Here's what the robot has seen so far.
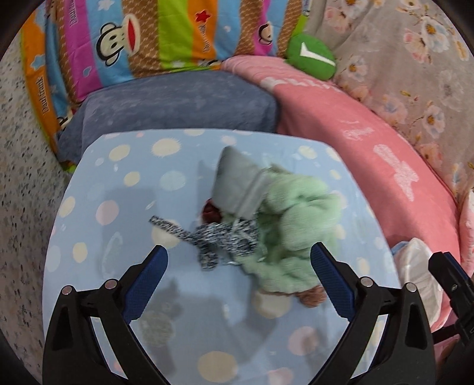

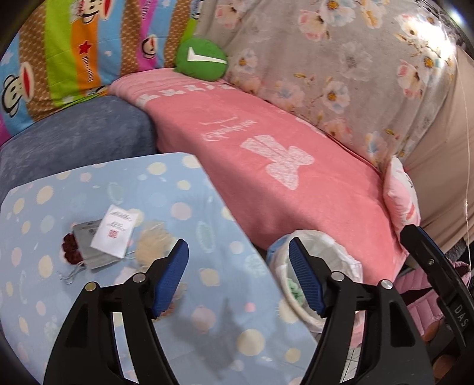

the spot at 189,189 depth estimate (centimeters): 43.5
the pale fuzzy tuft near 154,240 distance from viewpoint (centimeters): 27.4
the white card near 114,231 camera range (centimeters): 28.0
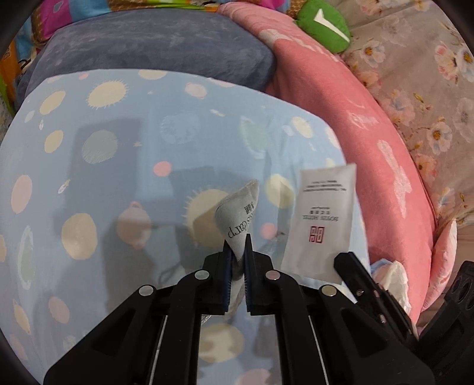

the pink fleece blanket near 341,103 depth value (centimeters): 37.3
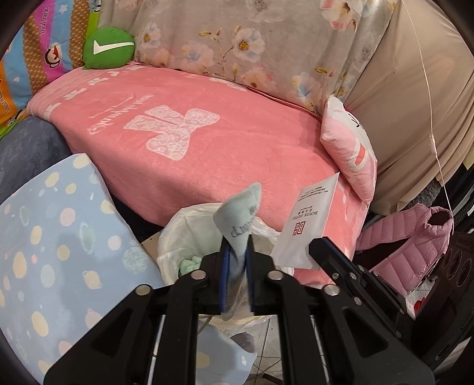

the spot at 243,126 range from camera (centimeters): 57.1
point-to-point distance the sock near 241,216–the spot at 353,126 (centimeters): 68.4
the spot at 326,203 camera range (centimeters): 16.8
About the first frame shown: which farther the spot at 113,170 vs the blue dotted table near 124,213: spot at 113,170
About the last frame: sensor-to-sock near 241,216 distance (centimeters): 10.8
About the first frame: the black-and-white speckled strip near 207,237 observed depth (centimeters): 20.2
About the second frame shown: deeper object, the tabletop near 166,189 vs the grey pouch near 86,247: tabletop
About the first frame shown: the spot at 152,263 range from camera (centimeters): 8.8
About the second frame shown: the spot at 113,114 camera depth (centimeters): 57.7
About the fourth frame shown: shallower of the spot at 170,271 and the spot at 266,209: spot at 170,271
